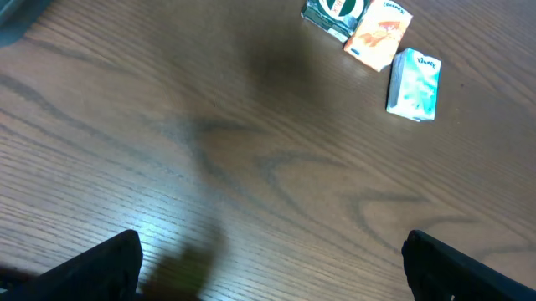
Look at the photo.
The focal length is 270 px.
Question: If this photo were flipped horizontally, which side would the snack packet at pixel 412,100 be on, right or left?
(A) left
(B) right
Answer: (A)

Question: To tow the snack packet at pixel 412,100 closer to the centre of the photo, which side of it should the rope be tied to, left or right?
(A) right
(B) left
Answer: (B)

